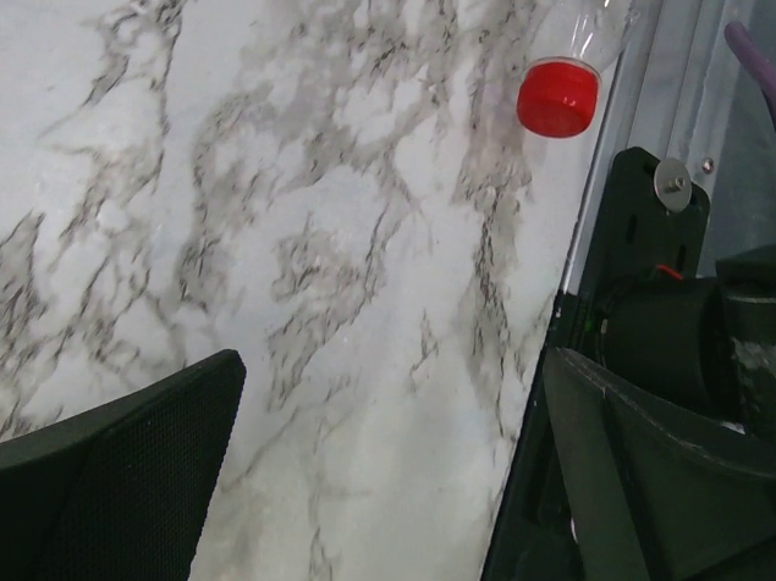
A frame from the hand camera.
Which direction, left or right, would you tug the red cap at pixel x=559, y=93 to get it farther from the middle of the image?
right
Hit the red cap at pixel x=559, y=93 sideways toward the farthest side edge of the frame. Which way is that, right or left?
left
